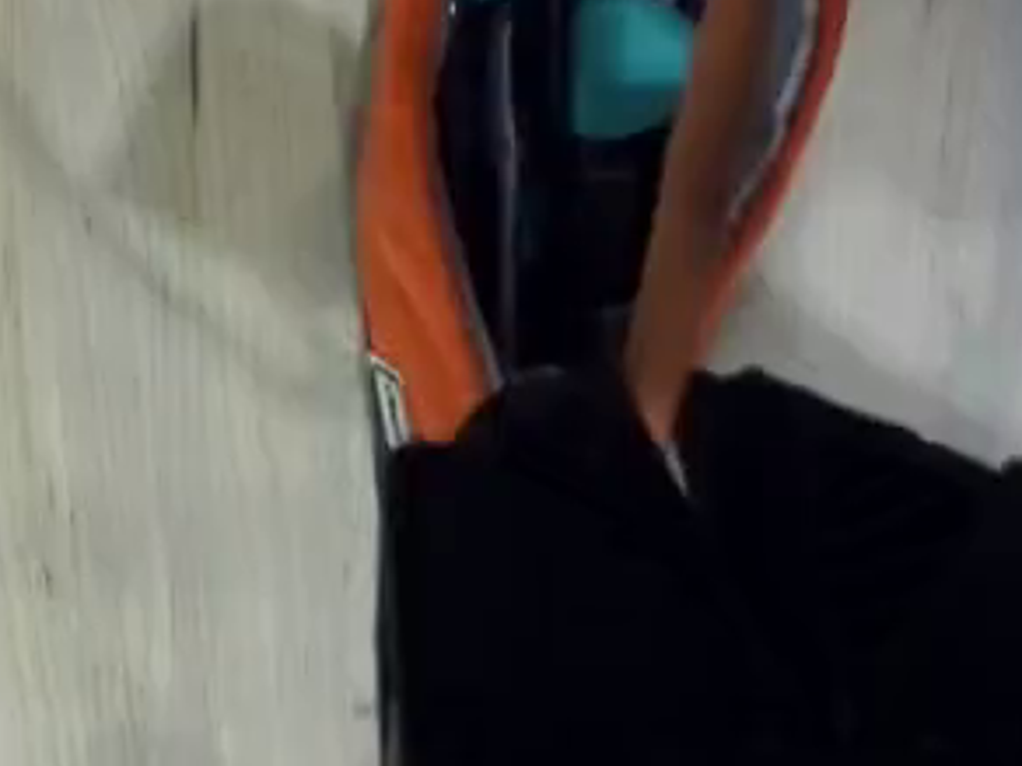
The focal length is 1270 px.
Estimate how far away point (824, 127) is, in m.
0.372
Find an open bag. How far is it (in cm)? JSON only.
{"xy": [600, 78], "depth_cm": 34.1}
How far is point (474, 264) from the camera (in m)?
0.350
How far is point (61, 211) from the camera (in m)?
0.386
